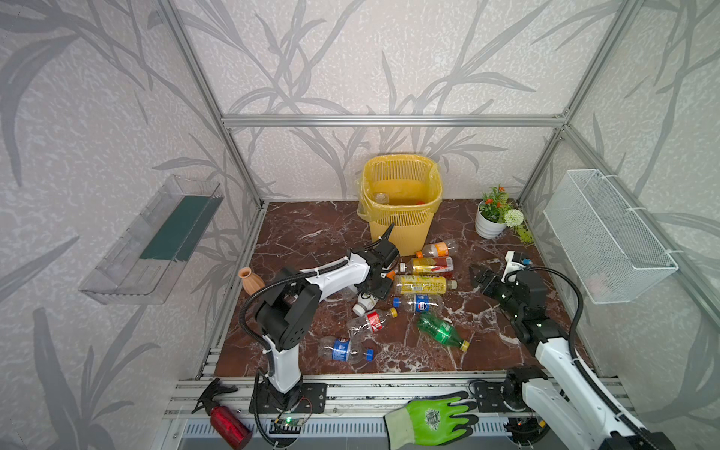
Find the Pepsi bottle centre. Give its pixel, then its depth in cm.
(415, 302), 87.1 cm
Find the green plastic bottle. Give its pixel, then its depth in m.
(443, 331), 0.812 m
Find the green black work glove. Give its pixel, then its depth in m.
(437, 420), 0.704 m
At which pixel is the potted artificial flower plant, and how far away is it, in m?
(497, 211), 1.000 m
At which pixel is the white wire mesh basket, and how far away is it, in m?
(628, 261), 0.607 m
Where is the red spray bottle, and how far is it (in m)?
(227, 424), 0.681 m
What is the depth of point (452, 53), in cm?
82.2
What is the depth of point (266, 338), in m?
0.53
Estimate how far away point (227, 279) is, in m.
1.03
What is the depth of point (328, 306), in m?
0.92
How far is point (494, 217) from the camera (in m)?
1.05
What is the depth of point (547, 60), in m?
0.84
